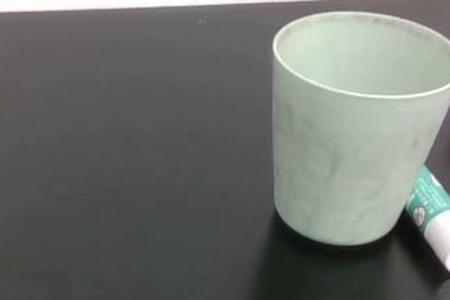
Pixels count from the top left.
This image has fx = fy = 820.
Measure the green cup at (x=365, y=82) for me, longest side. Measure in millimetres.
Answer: 103 mm
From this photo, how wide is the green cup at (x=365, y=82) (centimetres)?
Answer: 6.8 cm
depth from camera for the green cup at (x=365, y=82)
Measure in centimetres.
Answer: 38.7 cm
